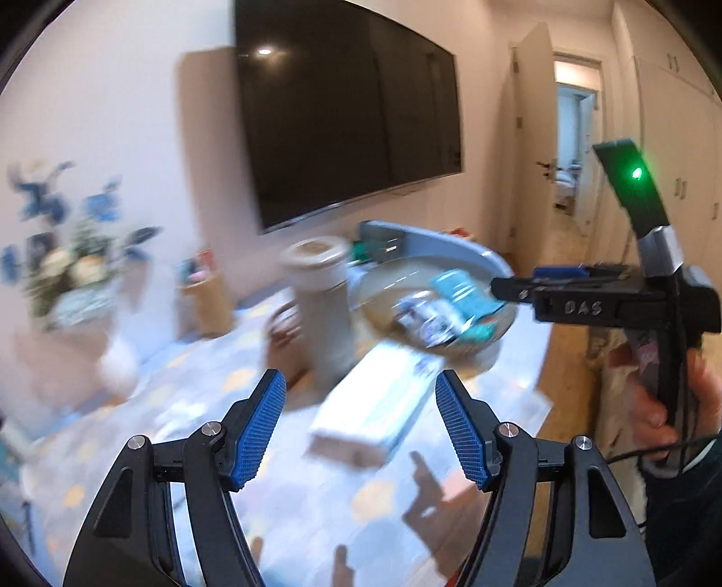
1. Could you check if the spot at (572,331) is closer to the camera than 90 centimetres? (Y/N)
N
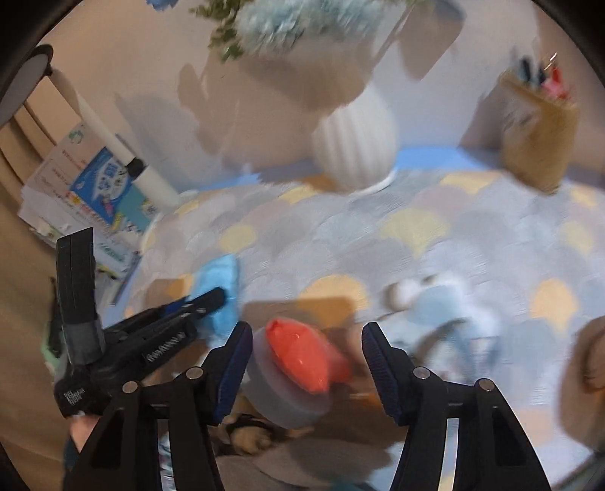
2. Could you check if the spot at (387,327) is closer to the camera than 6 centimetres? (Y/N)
N
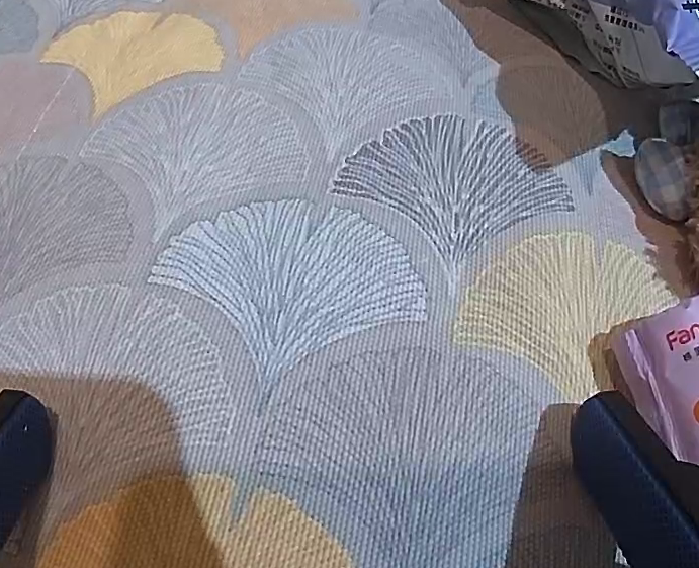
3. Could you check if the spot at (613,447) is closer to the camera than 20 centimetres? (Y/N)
Y
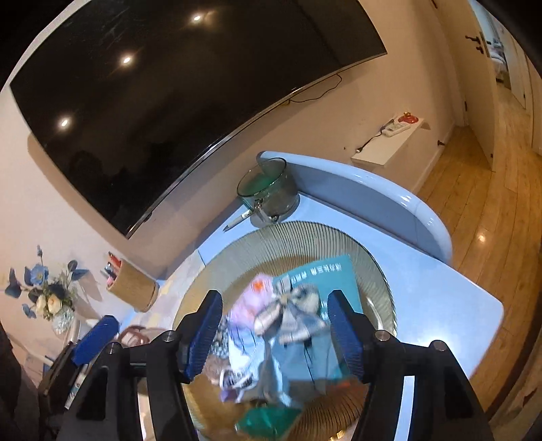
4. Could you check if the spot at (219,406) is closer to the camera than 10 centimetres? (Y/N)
N
